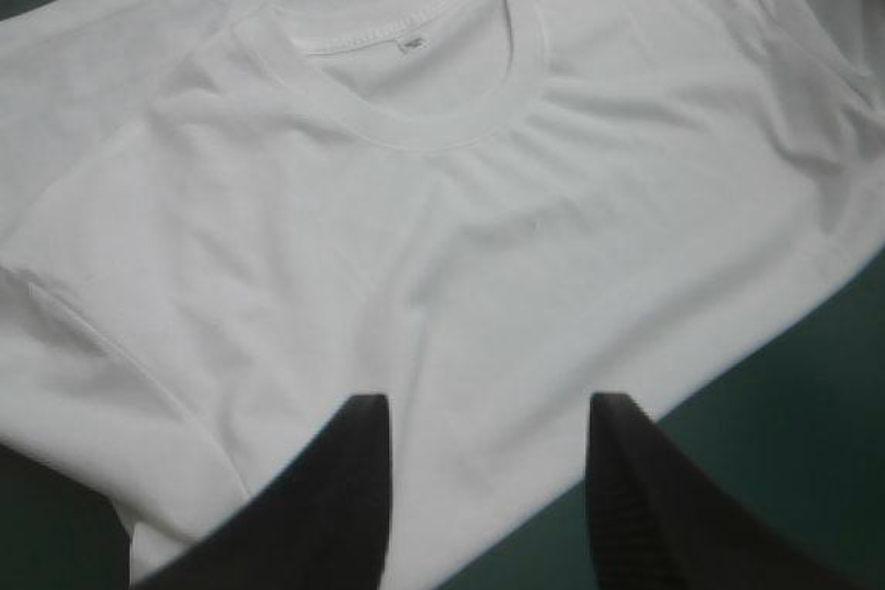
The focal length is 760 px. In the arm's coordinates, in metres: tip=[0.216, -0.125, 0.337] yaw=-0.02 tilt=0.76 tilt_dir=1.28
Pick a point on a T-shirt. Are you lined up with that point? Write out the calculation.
T-shirt: pixel (488, 195)
Spot straight below the gripper: (358, 512)
Gap right in the image ≈ 0.067 m
Gap up in the image ≈ 0.168 m
Image right, in the arm's axes = (cos(yaw), sin(yaw)) = (cos(-0.02), sin(-0.02)) = (1.000, -0.020)
Image up, in the arm's axes = (-sin(yaw), cos(yaw)) = (0.020, 1.000)
Move = gap right * image right + gap up * image up = 0.067 * (1.000, -0.020) + 0.168 * (0.020, 1.000) = (0.070, 0.167) m
Target = tip + move = (0.216, -0.125) + (0.070, 0.167) = (0.286, 0.042) m
Distance to move = sqrt(0.070^2 + 0.167^2) = 0.181 m
Lined up (within 0.02 m)? 0.181 >= 0.02, so no
